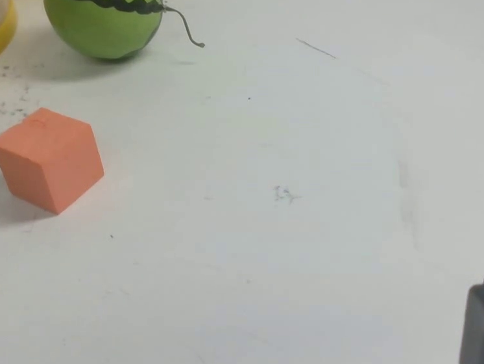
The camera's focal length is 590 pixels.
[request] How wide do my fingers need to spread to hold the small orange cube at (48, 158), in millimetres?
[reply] 55 millimetres
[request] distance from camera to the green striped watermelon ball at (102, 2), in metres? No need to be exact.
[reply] 0.36 metres
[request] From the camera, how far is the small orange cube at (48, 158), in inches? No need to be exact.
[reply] 11 inches
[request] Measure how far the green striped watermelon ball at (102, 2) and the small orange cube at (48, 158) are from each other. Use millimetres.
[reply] 126 millimetres
